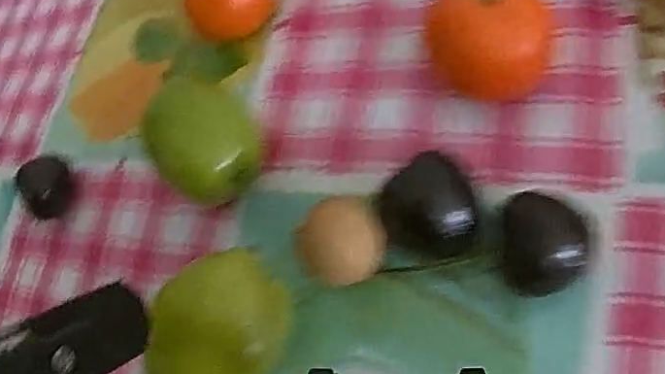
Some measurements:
The small brown fruit at (341, 239): how wide?
Around 2.4 cm.
What's the camera's distance to the small brown fruit at (341, 239)?
Around 15.4 cm.
